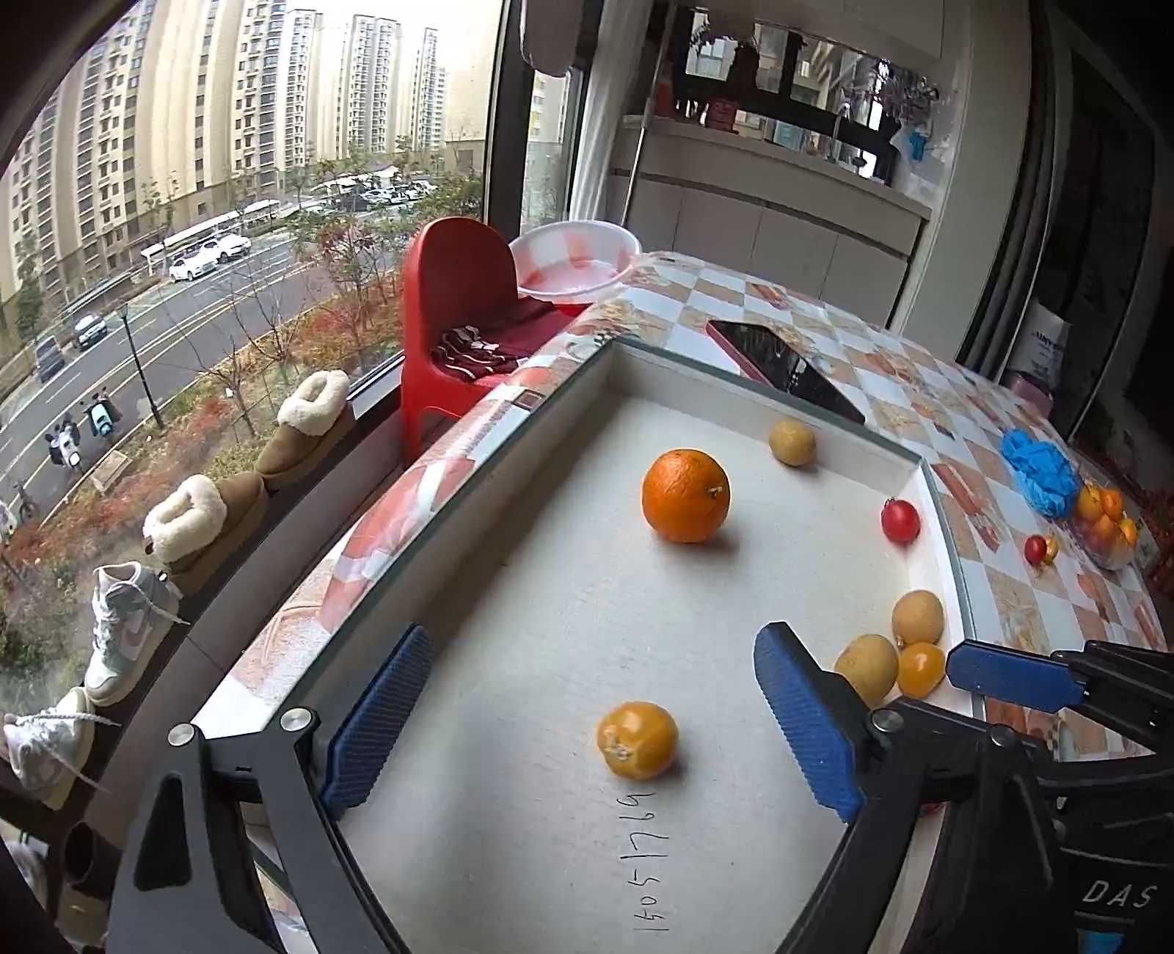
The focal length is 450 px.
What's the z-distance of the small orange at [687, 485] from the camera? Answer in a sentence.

It's about 6.7in away.

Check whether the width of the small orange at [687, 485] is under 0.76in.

No

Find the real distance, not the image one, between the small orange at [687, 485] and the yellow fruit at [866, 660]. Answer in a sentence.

It comes to 3.7in.

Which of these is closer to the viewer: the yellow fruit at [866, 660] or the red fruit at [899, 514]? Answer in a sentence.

The yellow fruit sits closer.

